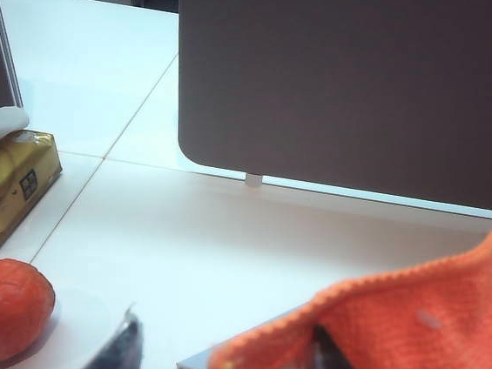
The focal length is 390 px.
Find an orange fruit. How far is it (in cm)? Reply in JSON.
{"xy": [16, 298], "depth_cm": 27.8}
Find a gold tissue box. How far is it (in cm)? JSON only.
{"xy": [17, 170], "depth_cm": 40.1}
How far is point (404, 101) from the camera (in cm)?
43.8
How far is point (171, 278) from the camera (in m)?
0.39
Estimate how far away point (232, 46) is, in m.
0.41
